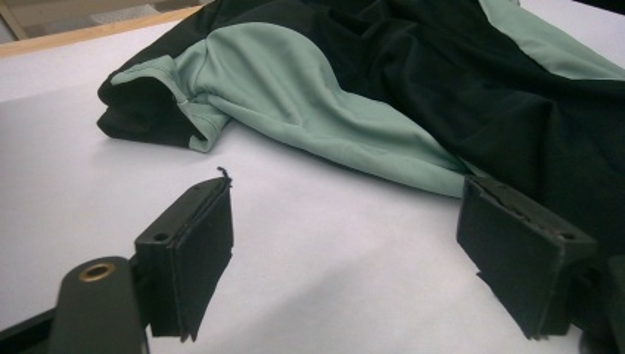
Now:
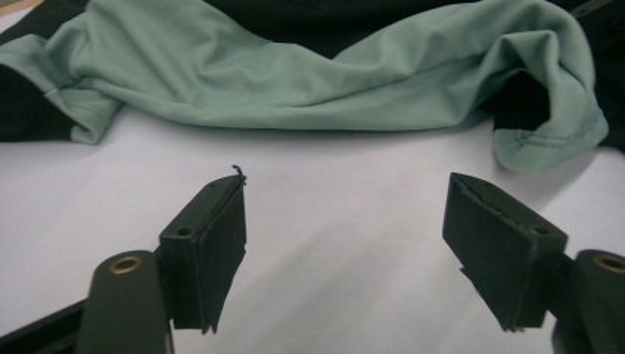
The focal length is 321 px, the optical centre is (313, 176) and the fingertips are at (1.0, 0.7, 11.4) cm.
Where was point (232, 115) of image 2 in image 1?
[334, 144]
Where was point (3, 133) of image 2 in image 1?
[130, 132]
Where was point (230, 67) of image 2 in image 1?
[335, 104]
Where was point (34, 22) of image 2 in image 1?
[165, 44]
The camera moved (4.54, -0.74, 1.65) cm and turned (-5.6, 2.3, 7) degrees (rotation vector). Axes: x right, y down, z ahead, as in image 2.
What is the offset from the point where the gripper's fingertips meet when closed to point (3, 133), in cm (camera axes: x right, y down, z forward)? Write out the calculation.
Match in image 1: (130, 132)
Lens distortion: small
Without the rotation = (130, 132) rotated by (5.6, -2.3, -7) degrees = (103, 123)
Shift in x = 103 - 3 = 100 px
Pixels from centre = 103 - 313 = -210 px
Depth = (focal length · move right - pixels from centre · move ahead) / shift = (321 · 4.54 - (-210) · 1.65) / 100 = (1457.34 - (-346.5)) / 100 = 1803.84 / 100 = 18.0 cm
Right of the camera = (x - centre x) · depth / focal length = (3 - 313) · 18.0 / 321 = -17.4 cm
Down from the camera = (y - centre y) · depth / focal length = (133 - 176) · 18.0 / 321 = -2.4 cm
From the fingertips = (right, down, depth) - fingertips = (-17.4, -2.4, 18.0) - (1.0, 0.7, 11.4) = (-18.4, -3.1, 6.6) cm
Between the fingers? no
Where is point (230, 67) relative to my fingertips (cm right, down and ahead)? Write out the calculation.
Match in image 1: (335, 104)
Lens distortion: small
Without the rotation = (335, 104) rotated by (5.6, -2.3, -7) degrees = (311, 69)
Shift in x = 311 - 230 = 81 px
Pixels from centre = 311 - 313 = -2 px
Depth = (focal length · move right - pixels from centre · move ahead) / shift = (321 · 4.54 - (-2) · 1.65) / 81 = (1457.34 - (-3.3)) / 81 = 1460.64 / 81 = 18.0 cm
Right of the camera = (x - centre x) · depth / focal length = (230 - 313) · 18.0 / 321 = -4.7 cm
Down from the camera = (y - centre y) · depth / focal length = (67 - 176) · 18.0 / 321 = -6.1 cm
From the fingertips = (right, down, depth) - fingertips = (-4.7, -6.1, 18.0) - (1.0, 0.7, 11.4) = (-5.7, -6.8, 6.6) cm
Between the fingers? no
